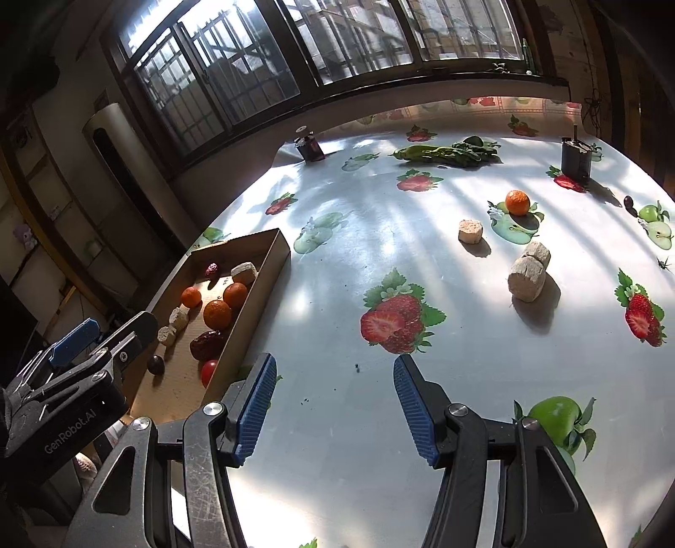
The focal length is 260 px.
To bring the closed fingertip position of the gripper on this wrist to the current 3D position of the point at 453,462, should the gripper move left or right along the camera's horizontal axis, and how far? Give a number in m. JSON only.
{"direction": "right", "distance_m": 0.032}

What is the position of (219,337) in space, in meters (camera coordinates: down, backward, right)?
(0.050, -0.261, -0.125)

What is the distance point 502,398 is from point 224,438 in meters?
0.171

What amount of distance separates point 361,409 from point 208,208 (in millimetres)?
2064

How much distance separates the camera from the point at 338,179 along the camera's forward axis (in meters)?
0.474

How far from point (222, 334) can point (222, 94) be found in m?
1.811

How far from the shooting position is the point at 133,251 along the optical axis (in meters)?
1.522

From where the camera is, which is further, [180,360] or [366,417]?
[180,360]

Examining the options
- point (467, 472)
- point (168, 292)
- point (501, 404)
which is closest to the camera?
point (467, 472)

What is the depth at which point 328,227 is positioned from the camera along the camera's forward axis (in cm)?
36.1

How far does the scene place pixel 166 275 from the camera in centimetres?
133.6

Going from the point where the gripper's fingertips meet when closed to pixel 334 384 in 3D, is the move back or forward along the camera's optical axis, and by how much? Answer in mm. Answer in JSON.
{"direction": "forward", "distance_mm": 70}

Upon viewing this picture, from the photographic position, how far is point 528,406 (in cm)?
12.8

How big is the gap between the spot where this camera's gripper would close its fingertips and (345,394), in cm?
7.5

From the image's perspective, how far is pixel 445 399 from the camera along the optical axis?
0.264 feet

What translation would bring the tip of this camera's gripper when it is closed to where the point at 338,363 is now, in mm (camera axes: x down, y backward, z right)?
(24, -82, 3)

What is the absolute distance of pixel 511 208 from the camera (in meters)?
0.242

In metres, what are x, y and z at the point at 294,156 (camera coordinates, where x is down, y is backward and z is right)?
(-0.389, -0.672, -0.113)

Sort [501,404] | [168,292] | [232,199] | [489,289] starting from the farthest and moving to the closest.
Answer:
[232,199] > [168,292] > [489,289] > [501,404]

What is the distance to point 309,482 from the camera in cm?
14.9

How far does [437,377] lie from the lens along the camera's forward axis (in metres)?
0.172

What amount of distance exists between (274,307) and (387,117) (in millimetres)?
581

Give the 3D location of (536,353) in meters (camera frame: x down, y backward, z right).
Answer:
(0.047, -0.148, 0.154)

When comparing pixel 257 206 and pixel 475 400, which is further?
pixel 257 206

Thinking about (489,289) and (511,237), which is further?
(511,237)

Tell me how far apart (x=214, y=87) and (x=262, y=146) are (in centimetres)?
63.9

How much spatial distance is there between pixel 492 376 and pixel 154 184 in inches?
83.16
